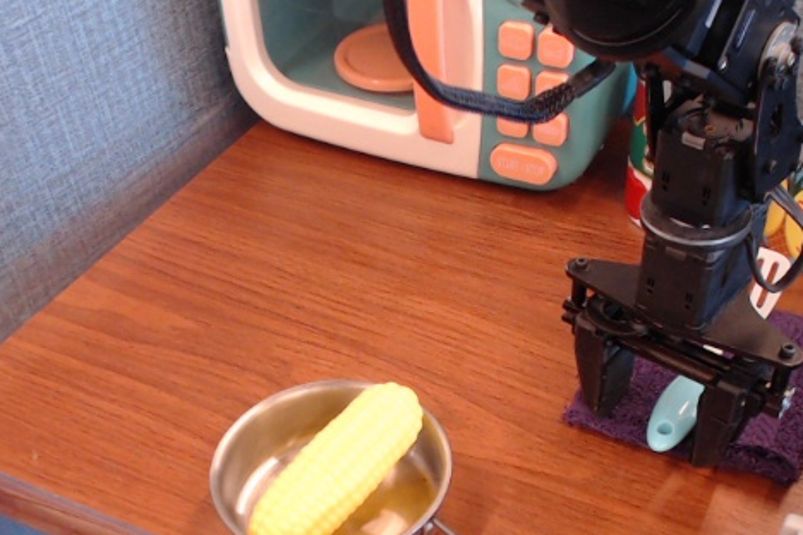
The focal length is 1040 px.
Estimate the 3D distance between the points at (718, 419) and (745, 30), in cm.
15.7
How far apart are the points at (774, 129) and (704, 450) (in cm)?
13.4
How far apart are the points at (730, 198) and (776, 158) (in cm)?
2.0
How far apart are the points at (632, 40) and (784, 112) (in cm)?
9.9
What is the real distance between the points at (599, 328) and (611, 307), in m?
0.010
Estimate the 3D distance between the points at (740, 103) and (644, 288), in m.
0.092
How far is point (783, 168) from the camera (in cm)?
36.7
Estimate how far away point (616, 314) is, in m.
0.435
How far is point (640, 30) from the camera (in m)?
0.263
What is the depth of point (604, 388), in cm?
44.9
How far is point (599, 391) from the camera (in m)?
0.447
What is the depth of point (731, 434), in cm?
41.2
